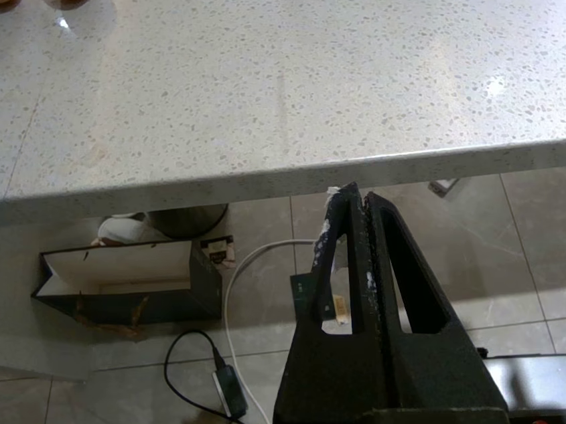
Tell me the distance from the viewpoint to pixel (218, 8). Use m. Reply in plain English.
Pixel (218, 8) has a depth from the camera of 0.359 m.
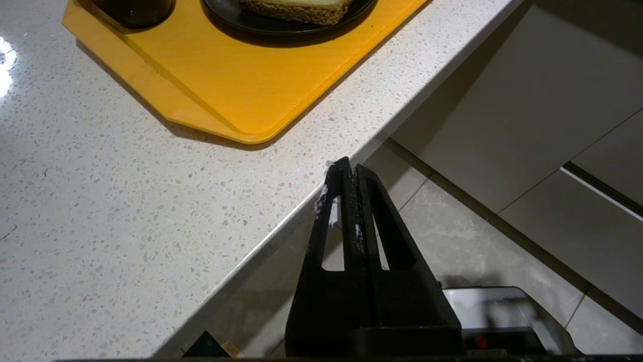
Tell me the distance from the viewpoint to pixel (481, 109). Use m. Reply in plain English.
Pixel (481, 109) has a depth from the camera of 0.782 m.
